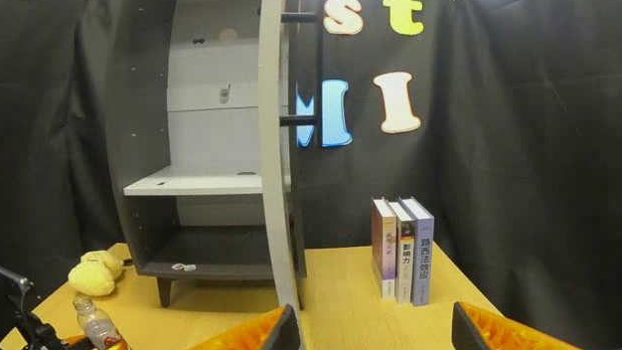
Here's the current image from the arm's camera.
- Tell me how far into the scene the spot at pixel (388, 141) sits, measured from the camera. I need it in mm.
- Depth: 1246 millimeters.
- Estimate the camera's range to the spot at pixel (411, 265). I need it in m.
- Looks like 0.636 meters.
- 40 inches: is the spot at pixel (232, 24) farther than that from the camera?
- No.
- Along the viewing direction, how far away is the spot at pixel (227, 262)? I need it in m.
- Approximately 0.653 meters.
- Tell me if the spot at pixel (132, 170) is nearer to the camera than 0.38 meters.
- No.
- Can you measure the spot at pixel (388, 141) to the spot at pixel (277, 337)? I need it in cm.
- roughly 119.2 centimeters
